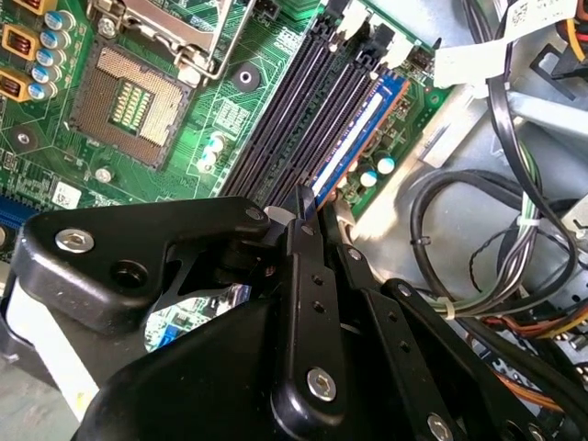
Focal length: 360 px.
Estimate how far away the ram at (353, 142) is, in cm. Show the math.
Actual size ≈ 6.0 cm
Opposite edges: (316, 199), (398, 76)
Size in pixels = √((398 − 316)² + (199 − 76)²) = 148 px
Distance = focal length × actual size / size in pixels = 360 × 6.0 / 148 = 14.6 cm
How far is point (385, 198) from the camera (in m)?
0.193
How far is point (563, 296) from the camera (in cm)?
22.5
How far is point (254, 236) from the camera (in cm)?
10.7
